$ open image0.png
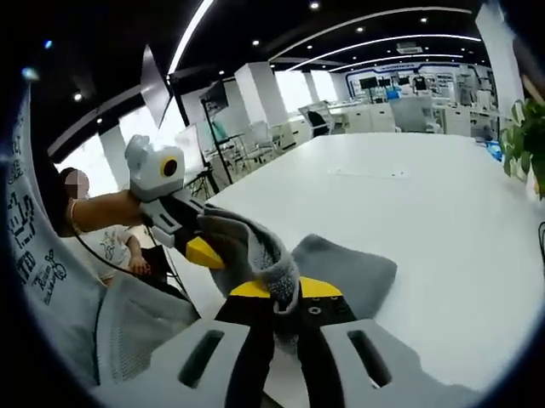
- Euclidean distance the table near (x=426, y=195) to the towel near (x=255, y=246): 44 centimetres.
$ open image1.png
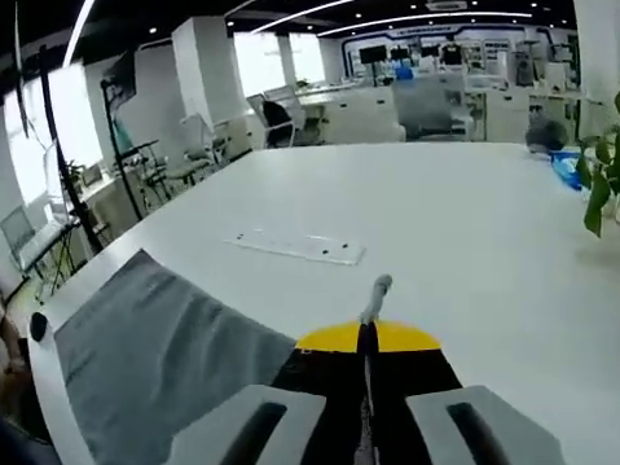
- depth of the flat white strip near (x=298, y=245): 48 centimetres.
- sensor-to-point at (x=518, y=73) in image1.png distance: 197 centimetres.
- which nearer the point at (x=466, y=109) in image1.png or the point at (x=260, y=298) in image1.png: The point at (x=260, y=298) in image1.png.
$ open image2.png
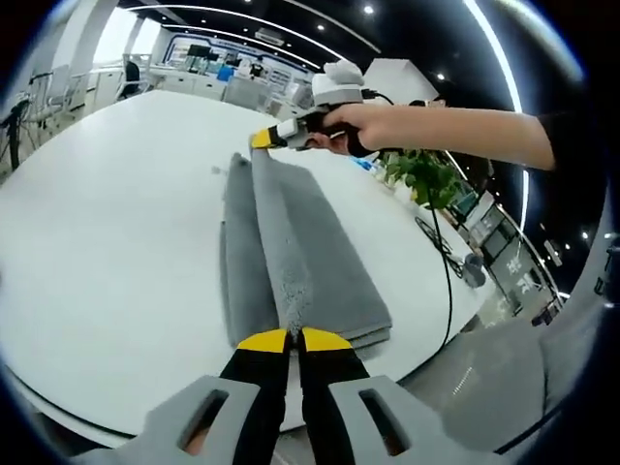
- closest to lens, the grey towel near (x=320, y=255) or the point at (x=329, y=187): The grey towel near (x=320, y=255).
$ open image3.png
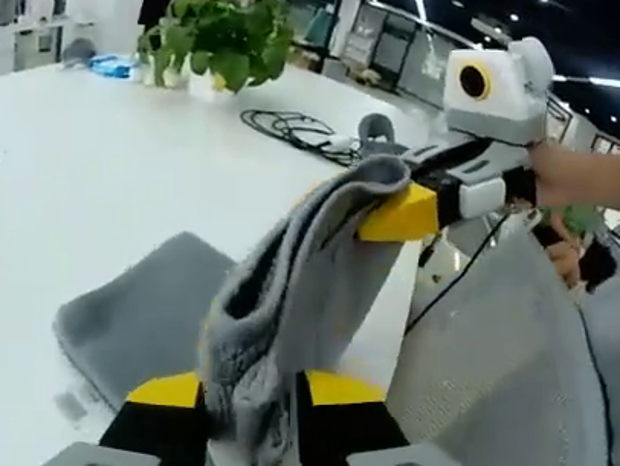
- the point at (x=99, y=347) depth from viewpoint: 19 centimetres.
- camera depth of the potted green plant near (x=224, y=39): 59 centimetres.
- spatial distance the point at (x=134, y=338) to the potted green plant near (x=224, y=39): 63 centimetres.
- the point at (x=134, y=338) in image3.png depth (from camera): 21 centimetres.
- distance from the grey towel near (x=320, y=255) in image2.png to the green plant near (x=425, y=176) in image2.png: 71 centimetres.
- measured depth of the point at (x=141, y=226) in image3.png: 33 centimetres.
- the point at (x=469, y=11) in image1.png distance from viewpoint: 375 centimetres.
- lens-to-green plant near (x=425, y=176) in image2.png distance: 70 centimetres.
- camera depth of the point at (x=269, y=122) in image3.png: 73 centimetres.
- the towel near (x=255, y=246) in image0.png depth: 12 centimetres.
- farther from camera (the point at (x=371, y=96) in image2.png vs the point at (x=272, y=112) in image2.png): The point at (x=272, y=112) in image2.png.
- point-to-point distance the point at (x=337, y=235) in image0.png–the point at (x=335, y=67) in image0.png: 772 centimetres.
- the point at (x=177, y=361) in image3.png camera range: 21 centimetres.
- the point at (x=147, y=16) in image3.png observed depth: 120 centimetres.
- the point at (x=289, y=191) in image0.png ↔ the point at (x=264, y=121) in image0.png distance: 320 centimetres.
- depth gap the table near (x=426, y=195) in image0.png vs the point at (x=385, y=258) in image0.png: 10 centimetres.
